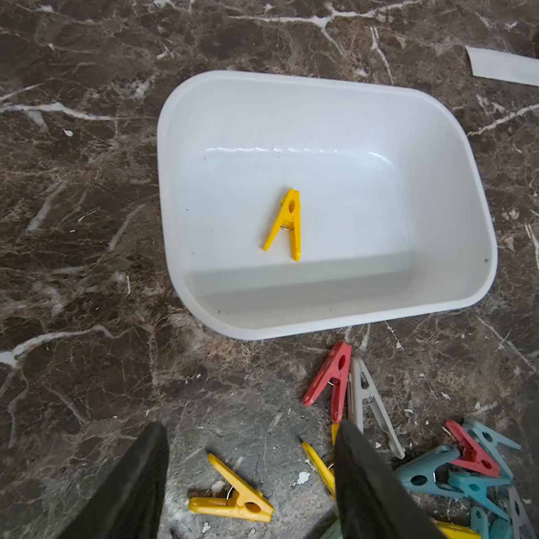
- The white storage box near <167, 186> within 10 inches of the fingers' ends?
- Yes.
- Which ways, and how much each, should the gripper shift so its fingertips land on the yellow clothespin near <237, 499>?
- For the tool tip to get to the yellow clothespin near <237, 499>, move it 0.3 inches to the left, 5.0 inches down and 2.0 inches forward.
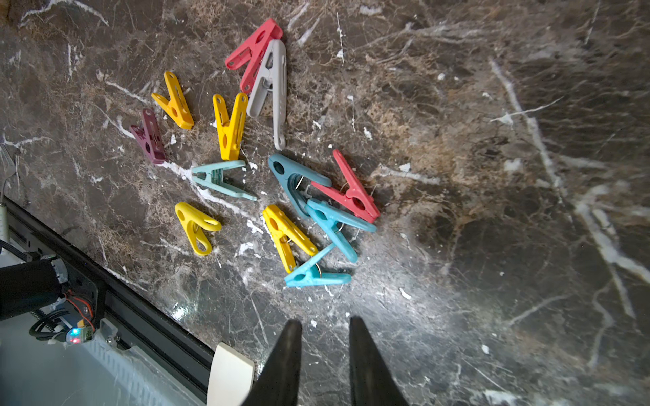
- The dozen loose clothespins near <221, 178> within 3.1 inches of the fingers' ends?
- No.
